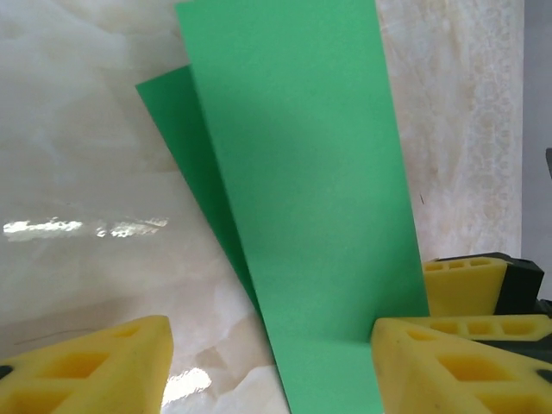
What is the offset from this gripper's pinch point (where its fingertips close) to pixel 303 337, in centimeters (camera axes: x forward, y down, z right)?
(2.6, 1.1, 1.1)

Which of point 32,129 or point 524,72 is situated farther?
point 524,72

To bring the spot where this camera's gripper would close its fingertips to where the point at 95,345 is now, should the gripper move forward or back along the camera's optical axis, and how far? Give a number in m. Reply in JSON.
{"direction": "back", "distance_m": 0.021}

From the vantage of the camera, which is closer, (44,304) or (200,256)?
(44,304)

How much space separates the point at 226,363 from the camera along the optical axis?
0.419 ft

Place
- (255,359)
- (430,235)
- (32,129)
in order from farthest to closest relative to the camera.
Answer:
(430,235)
(255,359)
(32,129)

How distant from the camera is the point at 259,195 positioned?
10.1 cm

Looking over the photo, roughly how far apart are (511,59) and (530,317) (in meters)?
0.519

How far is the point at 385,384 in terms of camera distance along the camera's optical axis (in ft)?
0.284

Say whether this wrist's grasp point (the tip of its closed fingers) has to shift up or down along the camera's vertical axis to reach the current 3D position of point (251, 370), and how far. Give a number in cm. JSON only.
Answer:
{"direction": "down", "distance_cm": 3.1}

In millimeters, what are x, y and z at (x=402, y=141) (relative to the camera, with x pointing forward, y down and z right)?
(231, -47, 90)

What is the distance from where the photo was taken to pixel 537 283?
15.6cm

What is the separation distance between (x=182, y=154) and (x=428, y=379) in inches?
3.62

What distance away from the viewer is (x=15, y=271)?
82 millimetres

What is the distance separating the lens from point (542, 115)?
1.831 ft

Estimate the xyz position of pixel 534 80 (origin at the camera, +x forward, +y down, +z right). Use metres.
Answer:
(0.561, -0.216, 0.441)

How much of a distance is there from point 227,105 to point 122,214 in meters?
0.044

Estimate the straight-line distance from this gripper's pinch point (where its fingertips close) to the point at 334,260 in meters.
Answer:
0.031

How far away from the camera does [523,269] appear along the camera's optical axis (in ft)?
0.513

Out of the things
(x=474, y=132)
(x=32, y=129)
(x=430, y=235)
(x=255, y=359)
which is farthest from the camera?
(x=474, y=132)

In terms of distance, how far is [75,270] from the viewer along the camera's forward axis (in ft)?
0.299

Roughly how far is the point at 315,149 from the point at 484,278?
0.398 feet

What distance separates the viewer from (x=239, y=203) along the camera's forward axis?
10.1 cm

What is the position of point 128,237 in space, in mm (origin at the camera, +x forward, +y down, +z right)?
(101, 8, -42)

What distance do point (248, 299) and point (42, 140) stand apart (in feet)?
0.289

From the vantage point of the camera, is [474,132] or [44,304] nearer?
[44,304]

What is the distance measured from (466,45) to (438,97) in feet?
0.327
